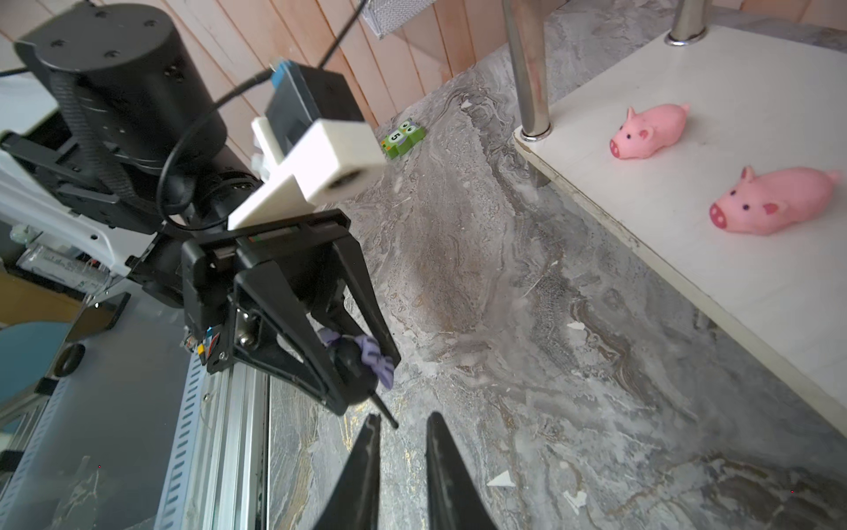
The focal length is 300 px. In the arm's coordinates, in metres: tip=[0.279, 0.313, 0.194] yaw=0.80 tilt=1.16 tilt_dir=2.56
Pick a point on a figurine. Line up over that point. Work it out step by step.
Figurine: pixel (374, 355)
Where the gripper would land: (502, 474)
Error right in the picture ≈ -0.035 m
Error up in the picture ≈ 0.040 m
Picture right, in the arm's axes = (cos(yaw), sin(yaw)) = (cos(0.80), sin(0.80)) = (0.697, 0.717)
Picture up, in the arm's axes = (-sin(yaw), cos(yaw)) = (-0.717, 0.697)
Move = error right × picture right + error up × picture up = -0.035 × (0.697, 0.717) + 0.040 × (-0.717, 0.697) = (-0.053, 0.003) m
New position = tip + move = (0.279, 0.313) + (-0.053, 0.003) = (0.226, 0.316) m
Distance to move = √((-0.053)² + 0.003²) = 0.053 m
Lined up before moving (within 0.02 m)? 0.053 ≥ 0.02, so no
